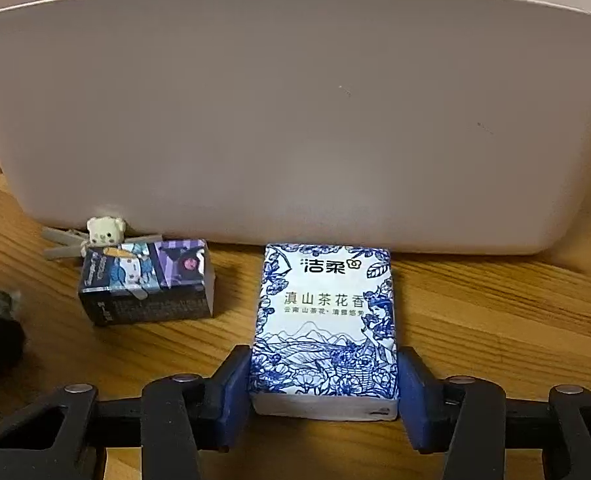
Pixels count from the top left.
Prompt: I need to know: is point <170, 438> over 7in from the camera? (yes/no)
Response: No

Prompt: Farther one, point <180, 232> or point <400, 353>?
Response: point <180, 232>

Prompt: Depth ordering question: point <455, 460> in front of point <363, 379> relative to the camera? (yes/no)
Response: Yes

